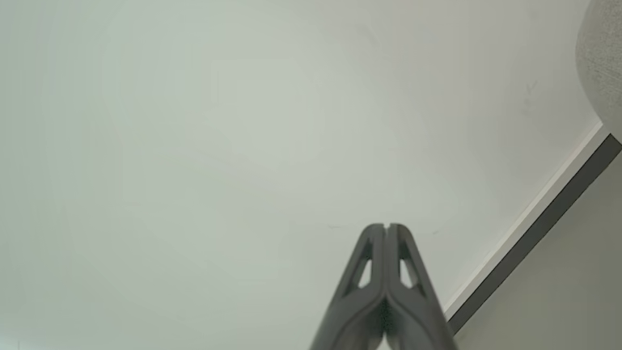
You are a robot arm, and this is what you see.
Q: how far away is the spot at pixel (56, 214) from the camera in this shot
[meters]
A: around 0.784 meters
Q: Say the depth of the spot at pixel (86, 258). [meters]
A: around 0.826 meters
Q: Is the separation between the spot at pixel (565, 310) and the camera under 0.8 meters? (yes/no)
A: yes
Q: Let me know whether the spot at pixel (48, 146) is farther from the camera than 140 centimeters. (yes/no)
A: no
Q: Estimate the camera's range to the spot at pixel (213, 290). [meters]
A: around 0.834 meters
